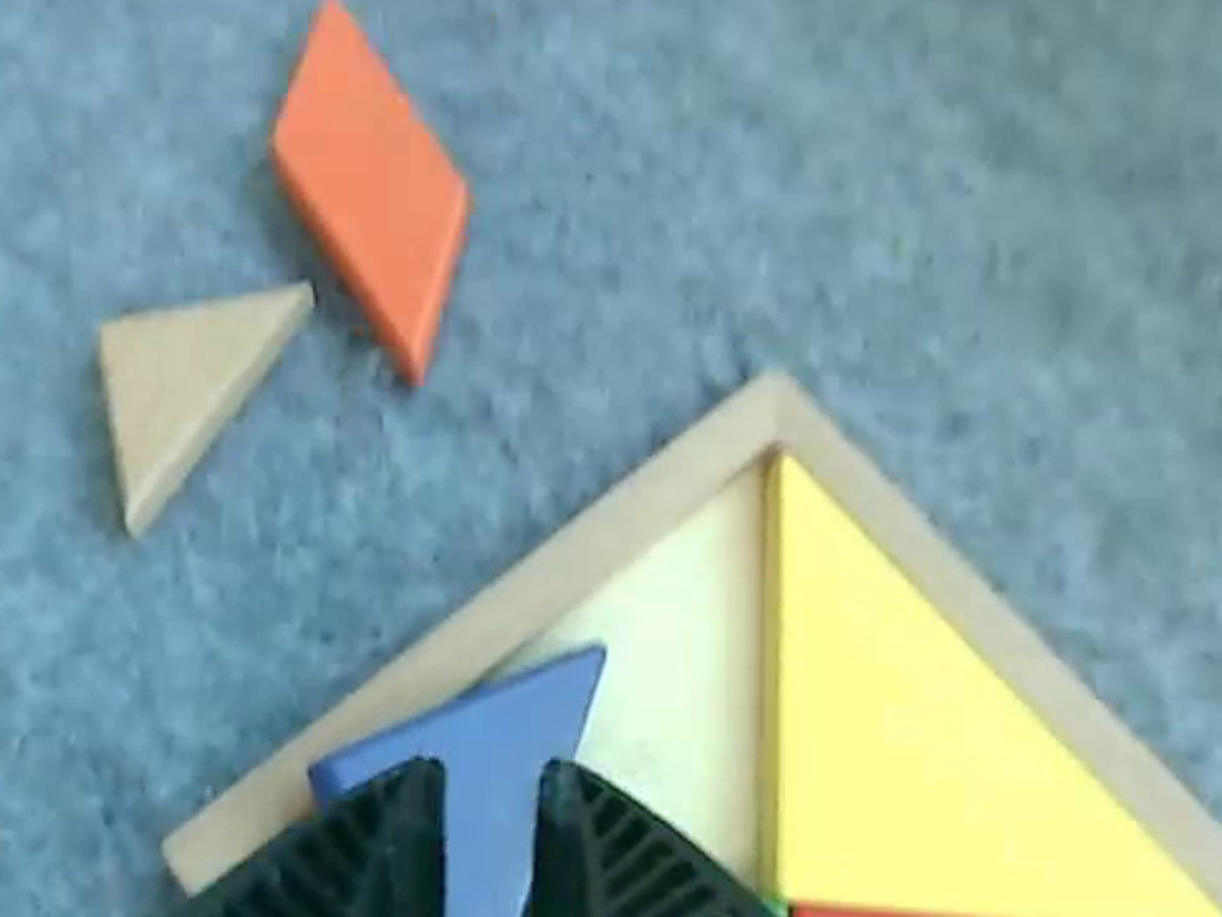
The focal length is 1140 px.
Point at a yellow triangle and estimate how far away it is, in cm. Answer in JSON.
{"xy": [183, 365], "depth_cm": 18.6}
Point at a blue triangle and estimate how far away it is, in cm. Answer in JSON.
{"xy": [493, 741], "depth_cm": 16.6}
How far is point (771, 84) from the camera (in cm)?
22.8
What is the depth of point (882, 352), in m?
0.210
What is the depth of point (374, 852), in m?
0.110
